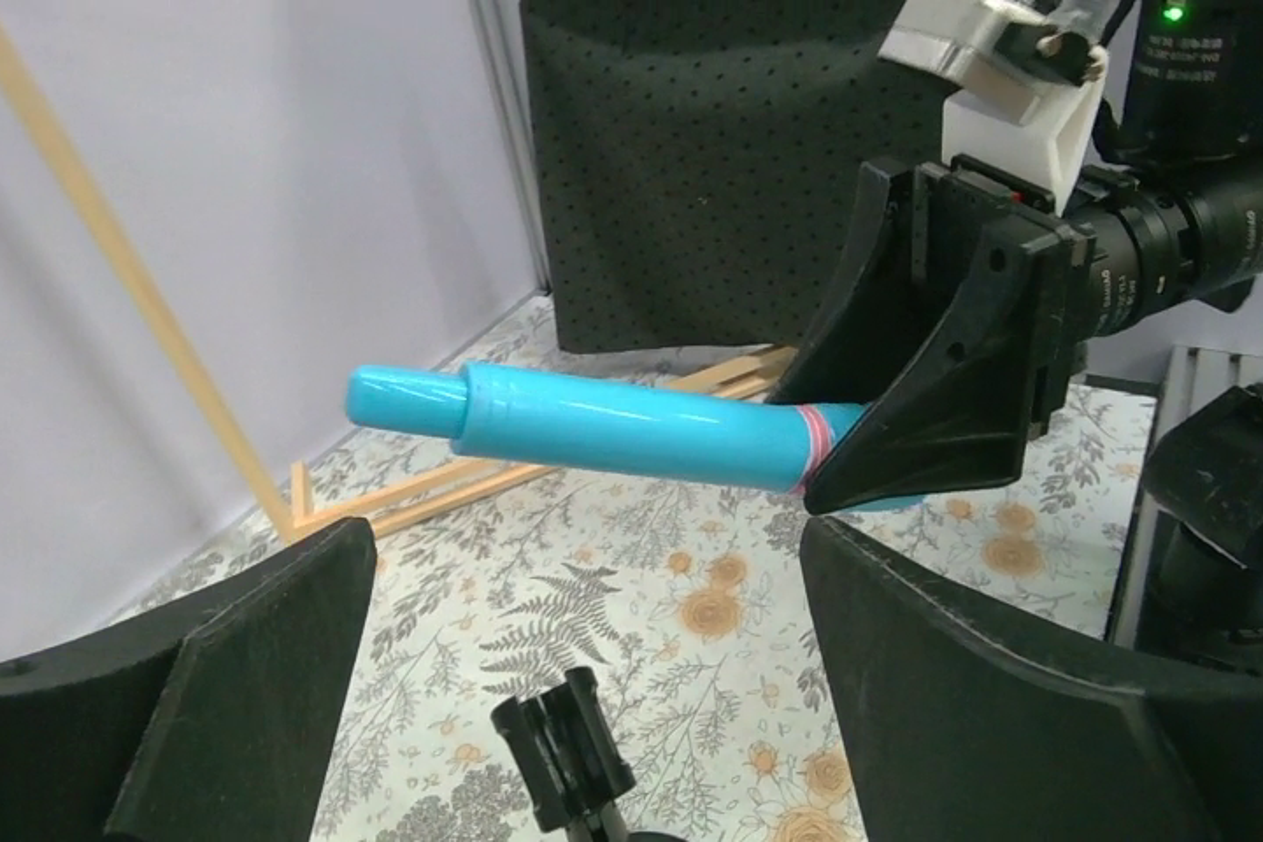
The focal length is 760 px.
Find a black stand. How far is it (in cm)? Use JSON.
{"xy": [551, 727], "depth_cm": 27.5}
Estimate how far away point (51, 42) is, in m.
0.559
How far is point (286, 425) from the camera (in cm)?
79.2
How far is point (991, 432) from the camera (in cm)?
27.2
